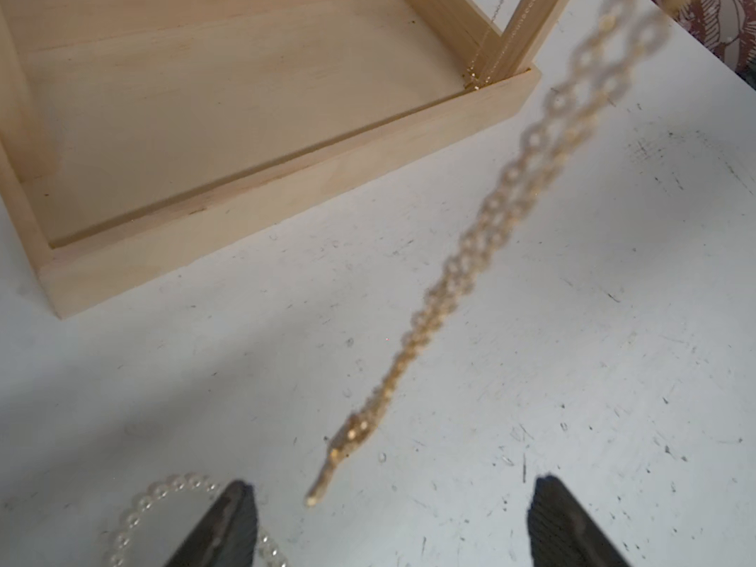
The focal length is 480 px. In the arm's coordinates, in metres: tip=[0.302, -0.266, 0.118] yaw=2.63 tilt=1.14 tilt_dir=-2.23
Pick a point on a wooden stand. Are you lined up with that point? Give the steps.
Wooden stand: pixel (276, 196)
Spot straight below the gripper: (305, 551)
Offset right in the picture ~ -0.032 m
Offset up in the picture ~ 0.131 m
Picture right, in the arm's axes = (cos(yaw), sin(yaw)) = (cos(2.63), sin(2.63)) = (-0.872, 0.490)
Picture up, in the arm's axes = (-sin(yaw), cos(yaw)) = (-0.490, -0.872)
Move = offset right * picture right + offset up * picture up = -0.032 * (-0.872, 0.490) + 0.131 * (-0.490, -0.872) = (-0.036, -0.130) m
New position = tip + move = (0.302, -0.266) + (-0.036, -0.130) = (0.266, -0.396) m
Length of the move = sqrt((-0.036)**2 + (-0.130)**2) = 0.135 m
Lined up (within 0.02 m)? 0.135 >= 0.02, so no
